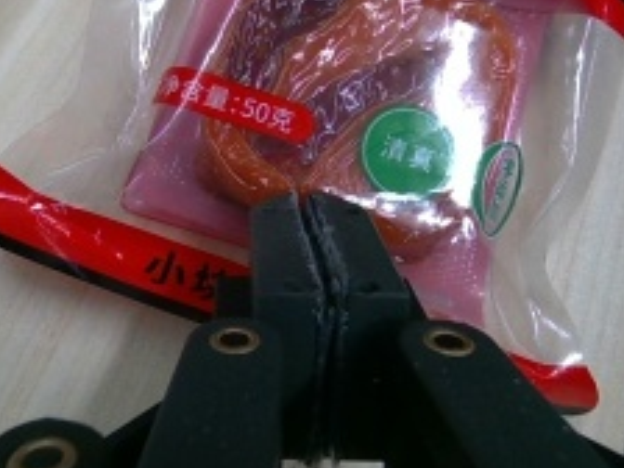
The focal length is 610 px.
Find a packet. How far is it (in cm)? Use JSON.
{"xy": [313, 62], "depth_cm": 9.5}
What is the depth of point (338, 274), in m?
0.076
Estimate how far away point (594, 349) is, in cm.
12.3
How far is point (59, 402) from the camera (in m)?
0.106
